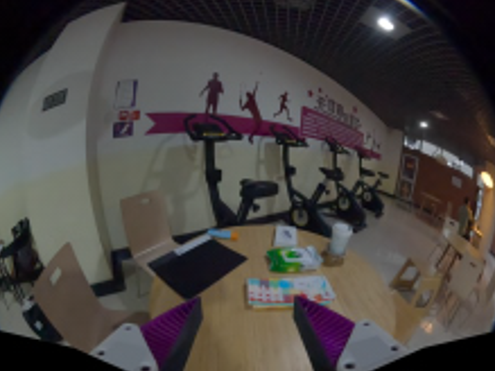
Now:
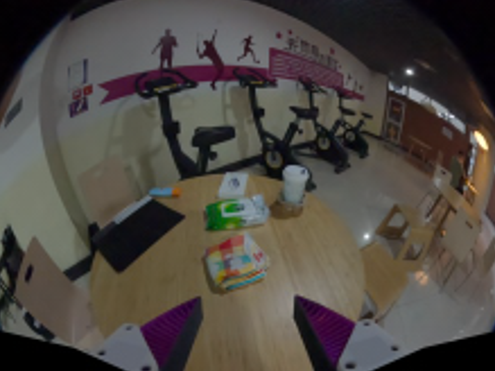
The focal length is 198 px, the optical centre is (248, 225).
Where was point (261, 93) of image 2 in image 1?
[293, 152]
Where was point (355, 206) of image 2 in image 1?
[372, 263]
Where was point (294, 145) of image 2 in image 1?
[319, 205]
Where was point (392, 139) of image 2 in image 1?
[405, 197]
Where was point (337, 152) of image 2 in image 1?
[356, 212]
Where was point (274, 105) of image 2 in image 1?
[303, 164]
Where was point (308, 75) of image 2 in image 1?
[333, 135]
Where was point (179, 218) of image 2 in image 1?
[242, 258]
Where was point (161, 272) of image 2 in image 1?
[234, 302]
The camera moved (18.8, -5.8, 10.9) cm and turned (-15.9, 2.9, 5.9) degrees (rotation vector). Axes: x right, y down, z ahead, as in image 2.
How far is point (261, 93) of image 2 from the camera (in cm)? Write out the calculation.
Match in image 1: (293, 152)
Lens distortion: too large to triangulate
Estimated depth ≈ 236.0 cm
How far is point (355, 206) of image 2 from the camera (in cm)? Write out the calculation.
Match in image 1: (372, 263)
Lens distortion: too large to triangulate
Estimated depth ≈ 221.8 cm
